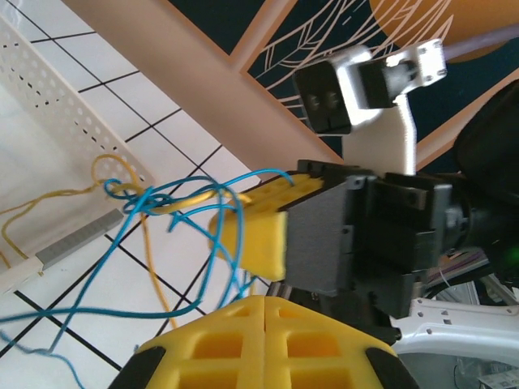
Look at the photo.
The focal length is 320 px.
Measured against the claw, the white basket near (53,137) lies left.
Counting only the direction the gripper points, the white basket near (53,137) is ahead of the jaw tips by 319 mm.
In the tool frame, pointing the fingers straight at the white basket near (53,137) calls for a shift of 260 mm left and 38 mm down.
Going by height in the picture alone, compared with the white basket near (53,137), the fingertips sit lower.
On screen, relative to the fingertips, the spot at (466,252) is higher.
